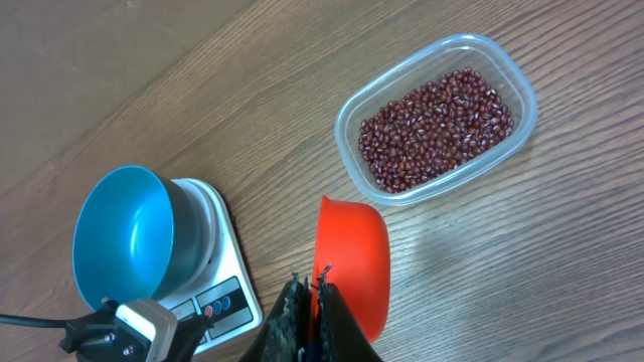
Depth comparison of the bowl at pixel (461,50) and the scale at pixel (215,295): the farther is the scale.
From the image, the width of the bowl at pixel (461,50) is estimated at 157 mm.
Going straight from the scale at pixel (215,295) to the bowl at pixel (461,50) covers 371 mm.
